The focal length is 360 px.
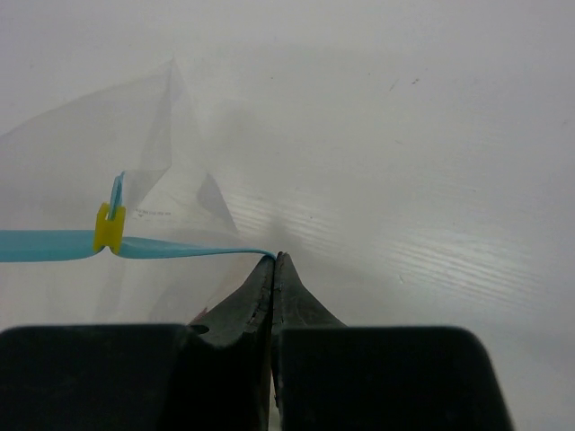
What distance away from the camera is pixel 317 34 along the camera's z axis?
0.30 meters

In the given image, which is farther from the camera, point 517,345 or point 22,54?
point 22,54

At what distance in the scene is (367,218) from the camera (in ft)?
0.89

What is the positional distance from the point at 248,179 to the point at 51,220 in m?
0.18

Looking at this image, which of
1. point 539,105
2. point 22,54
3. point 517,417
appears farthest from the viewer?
point 22,54

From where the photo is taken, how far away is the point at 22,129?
1.089 feet

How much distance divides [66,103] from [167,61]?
4.14 inches

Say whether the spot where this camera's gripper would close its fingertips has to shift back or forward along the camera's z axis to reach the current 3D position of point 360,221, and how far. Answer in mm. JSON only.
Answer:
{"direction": "forward", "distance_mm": 123}

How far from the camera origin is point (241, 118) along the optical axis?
0.30 meters

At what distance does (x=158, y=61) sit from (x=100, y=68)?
59 millimetres

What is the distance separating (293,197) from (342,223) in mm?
44

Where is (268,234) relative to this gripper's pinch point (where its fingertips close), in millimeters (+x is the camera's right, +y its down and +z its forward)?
(-12, -6, 134)

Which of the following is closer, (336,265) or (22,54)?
(336,265)

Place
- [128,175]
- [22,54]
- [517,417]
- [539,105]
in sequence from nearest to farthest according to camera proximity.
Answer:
[517,417]
[539,105]
[128,175]
[22,54]

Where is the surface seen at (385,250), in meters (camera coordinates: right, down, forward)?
(0.073, 0.025, 0.267)

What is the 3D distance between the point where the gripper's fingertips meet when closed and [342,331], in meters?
0.12

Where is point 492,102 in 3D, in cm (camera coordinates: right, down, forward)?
(15.4, -8.7, 26.6)

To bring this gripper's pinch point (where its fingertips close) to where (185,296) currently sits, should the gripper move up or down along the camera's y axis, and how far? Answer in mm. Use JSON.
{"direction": "down", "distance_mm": 45}

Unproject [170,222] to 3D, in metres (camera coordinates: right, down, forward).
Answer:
(-0.099, 0.003, 0.295)

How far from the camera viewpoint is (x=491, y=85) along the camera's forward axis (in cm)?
26.7

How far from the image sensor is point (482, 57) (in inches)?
10.66

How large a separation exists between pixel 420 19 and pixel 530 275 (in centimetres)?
21.3

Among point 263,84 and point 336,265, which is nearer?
point 336,265

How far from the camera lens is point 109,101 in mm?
320

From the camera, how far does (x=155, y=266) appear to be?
0.29 m

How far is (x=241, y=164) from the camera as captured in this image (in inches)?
11.57

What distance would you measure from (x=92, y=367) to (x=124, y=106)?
1.091ft
